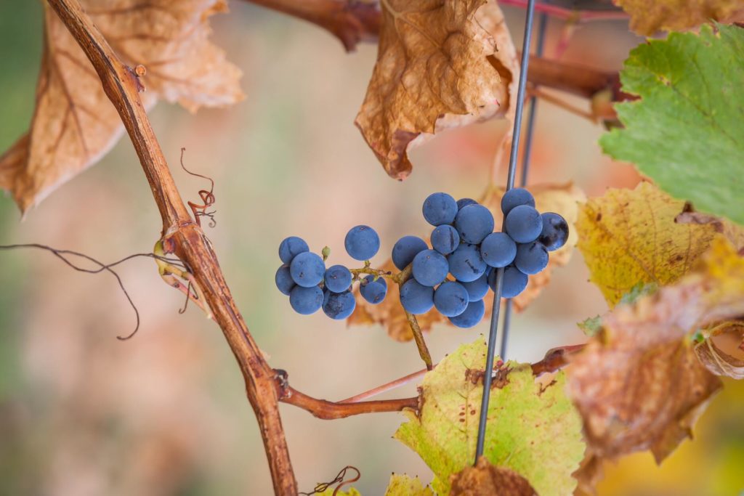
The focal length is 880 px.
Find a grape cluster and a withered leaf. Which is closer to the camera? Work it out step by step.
Grape cluster: pixel (431, 264), depth ≈ 28.9 cm
Withered leaf: pixel (535, 285), depth ≈ 42.0 cm
Comparison: 28.9 < 42.0
Closer: grape cluster
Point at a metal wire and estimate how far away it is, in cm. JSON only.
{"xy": [525, 173], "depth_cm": 40.9}
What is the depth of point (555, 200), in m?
0.41
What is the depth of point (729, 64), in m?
0.29
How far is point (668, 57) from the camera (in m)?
0.29
